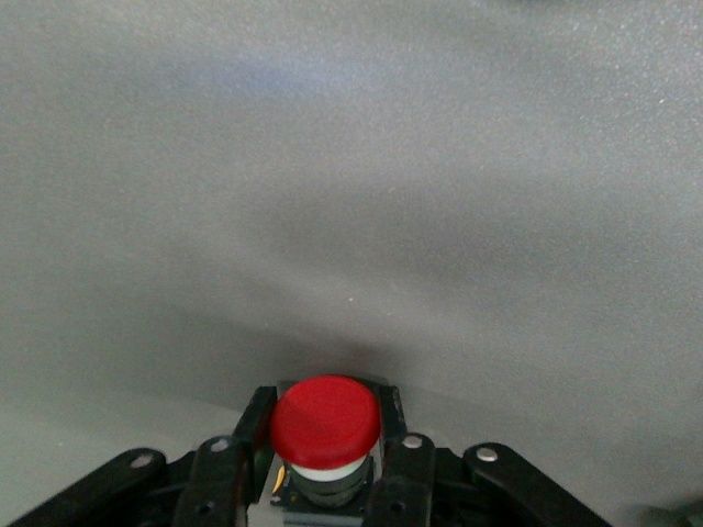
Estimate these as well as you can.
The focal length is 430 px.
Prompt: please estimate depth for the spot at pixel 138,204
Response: Roughly 140 mm.

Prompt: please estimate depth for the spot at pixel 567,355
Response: Roughly 146 mm.

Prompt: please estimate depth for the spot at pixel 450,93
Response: Roughly 117 mm.

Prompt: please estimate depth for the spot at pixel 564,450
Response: Roughly 162 mm.

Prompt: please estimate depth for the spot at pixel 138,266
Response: Roughly 149 mm.

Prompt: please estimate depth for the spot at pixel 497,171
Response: Roughly 124 mm.

